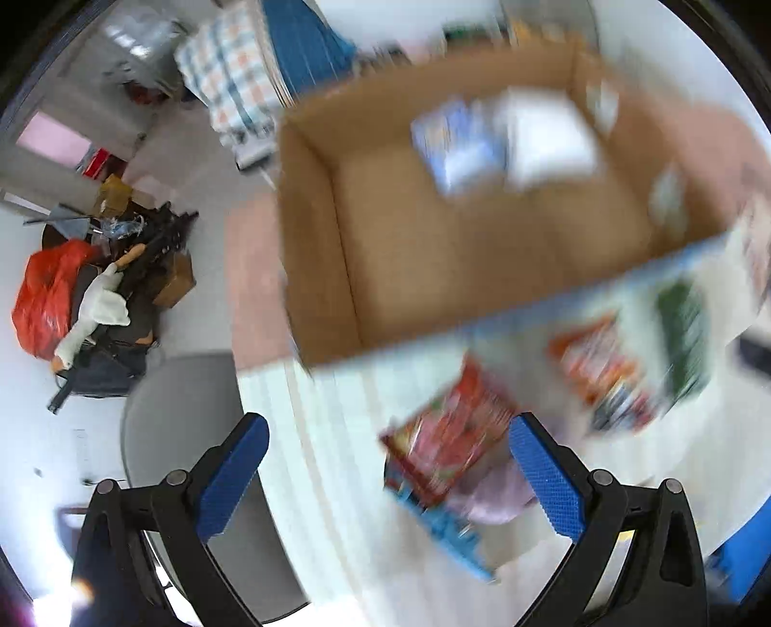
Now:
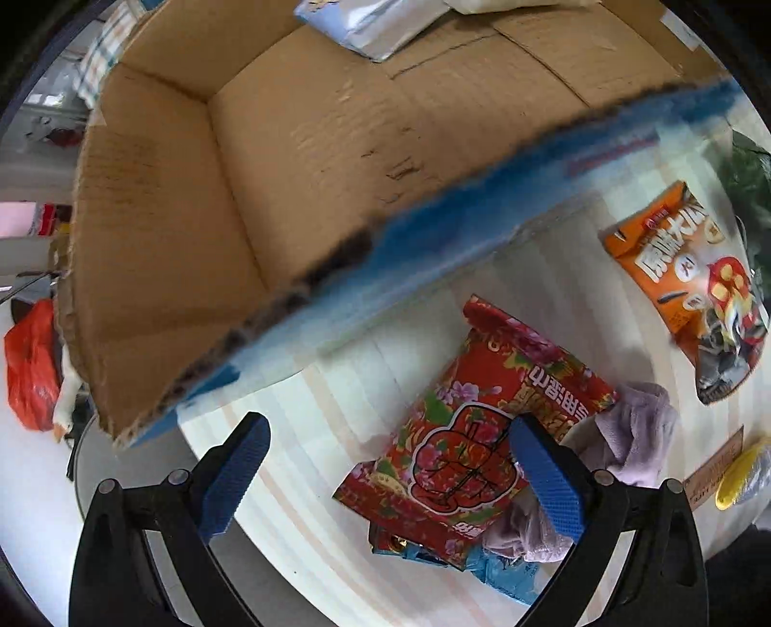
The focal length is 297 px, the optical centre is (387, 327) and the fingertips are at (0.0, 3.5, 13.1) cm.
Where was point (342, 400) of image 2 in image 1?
[381, 393]
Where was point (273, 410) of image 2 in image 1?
[333, 393]
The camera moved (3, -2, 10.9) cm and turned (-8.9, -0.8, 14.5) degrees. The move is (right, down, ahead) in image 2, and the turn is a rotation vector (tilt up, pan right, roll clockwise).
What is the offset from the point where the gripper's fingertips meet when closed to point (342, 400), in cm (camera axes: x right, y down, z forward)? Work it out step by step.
Same point in image 1: (381, 393)
Lens distortion: small
Without the rotation = (381, 393) rotated by (8.9, 0.8, -14.5) degrees = (396, 345)
Disparity in y = 345 - 400 = -55 px
Pixels from centre = 345 - 327 = 18 px
Depth = (focal length * move down - pixels from centre * move ahead) / disparity = (297 * (-2) - 18 * 10.9) / (-55) = (-594 - 196.2) / (-55) = -790.2 / (-55) = 14.4 cm
Right of the camera = (x - centre x) * depth / focal length = (342 - 387) * 14.4 / 297 = -2.2 cm
Down from the camera = (y - centre y) * depth / focal length = (400 - 327) * 14.4 / 297 = 3.5 cm
Offset = (right, down, depth) - fingertips = (-2.2, 3.5, 14.4) - (0.0, 3.5, 13.1) = (-2.2, 0.0, 1.3) cm
Between the fingers? maybe
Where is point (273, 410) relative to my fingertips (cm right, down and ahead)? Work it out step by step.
Same point in image 1: (333, 393)
Lens distortion: too large to triangulate
Depth by eye ≈ 15.4 cm
Right of the camera ≈ -6.4 cm
Down from the camera ≈ 4.6 cm
Offset = (right, down, depth) - fingertips = (-6.4, 4.6, 15.4) - (0.0, 3.5, 13.1) = (-6.4, 1.1, 2.3) cm
Between the fingers? no
